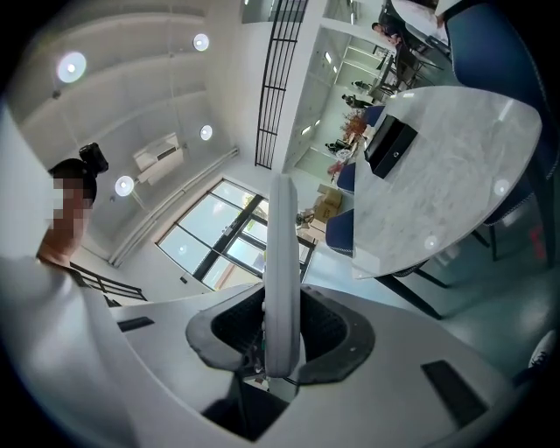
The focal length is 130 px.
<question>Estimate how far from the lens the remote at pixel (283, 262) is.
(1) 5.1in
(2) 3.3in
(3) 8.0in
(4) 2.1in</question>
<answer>2</answer>
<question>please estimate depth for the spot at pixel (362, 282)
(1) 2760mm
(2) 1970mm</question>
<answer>2</answer>
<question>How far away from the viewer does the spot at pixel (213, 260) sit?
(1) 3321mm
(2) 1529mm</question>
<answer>1</answer>
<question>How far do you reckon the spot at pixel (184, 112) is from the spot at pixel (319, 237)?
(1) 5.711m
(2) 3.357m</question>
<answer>1</answer>
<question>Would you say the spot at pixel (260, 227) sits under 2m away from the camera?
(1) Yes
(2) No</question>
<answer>2</answer>
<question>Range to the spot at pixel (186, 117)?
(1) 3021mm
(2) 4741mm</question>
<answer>1</answer>
